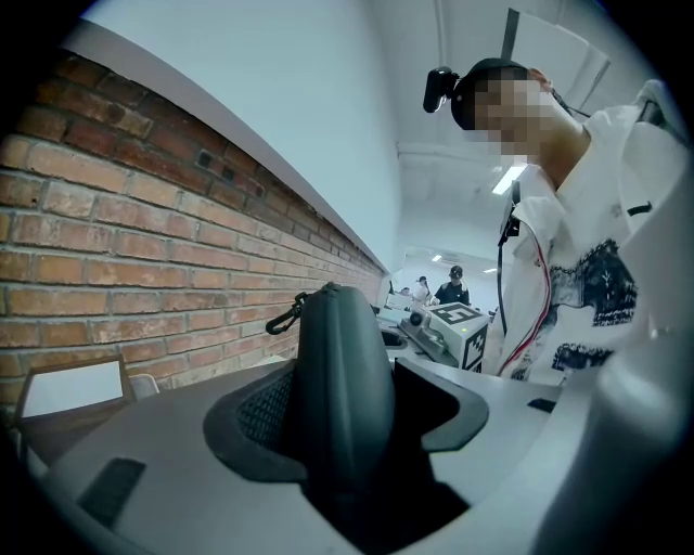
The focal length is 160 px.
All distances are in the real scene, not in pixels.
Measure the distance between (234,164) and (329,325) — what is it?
518mm

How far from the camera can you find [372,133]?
2.695ft

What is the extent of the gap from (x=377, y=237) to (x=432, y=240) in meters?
1.944

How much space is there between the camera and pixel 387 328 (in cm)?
21.5

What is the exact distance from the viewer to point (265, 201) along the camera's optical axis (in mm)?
483

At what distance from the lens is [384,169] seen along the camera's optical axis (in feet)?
3.964

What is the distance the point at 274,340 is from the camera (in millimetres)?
667

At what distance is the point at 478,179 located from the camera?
161.0 cm

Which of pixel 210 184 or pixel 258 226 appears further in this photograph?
pixel 258 226

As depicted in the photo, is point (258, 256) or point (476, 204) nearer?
point (258, 256)

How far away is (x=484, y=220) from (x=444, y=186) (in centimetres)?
112.3

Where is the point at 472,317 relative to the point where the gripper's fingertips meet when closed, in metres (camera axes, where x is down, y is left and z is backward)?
(-0.010, -0.147, -0.058)

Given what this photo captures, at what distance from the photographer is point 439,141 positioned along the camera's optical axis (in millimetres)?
1284

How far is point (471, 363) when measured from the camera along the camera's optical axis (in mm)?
162

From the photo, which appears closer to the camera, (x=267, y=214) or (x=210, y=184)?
(x=210, y=184)

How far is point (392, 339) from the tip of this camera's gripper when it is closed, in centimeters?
11.0

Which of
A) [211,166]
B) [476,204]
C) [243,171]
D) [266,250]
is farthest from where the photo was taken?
[476,204]

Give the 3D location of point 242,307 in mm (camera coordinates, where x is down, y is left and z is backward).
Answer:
(87, 339, -490)

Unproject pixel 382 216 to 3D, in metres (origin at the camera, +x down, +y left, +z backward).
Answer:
(-0.601, -0.345, -1.435)

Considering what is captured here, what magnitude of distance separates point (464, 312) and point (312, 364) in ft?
0.648

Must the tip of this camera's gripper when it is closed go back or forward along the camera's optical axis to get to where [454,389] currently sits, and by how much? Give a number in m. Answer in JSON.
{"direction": "back", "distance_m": 0.047}

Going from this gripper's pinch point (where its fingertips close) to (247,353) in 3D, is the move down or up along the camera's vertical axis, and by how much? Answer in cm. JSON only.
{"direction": "down", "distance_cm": 21.9}

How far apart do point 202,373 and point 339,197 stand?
81.6 centimetres

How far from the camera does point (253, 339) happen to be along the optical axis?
55.1 cm

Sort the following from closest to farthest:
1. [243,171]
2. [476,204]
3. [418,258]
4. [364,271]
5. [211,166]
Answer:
[211,166]
[243,171]
[364,271]
[476,204]
[418,258]

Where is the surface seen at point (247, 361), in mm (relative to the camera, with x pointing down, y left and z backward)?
(305, 368, -534)

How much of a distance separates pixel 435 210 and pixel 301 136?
3041 millimetres
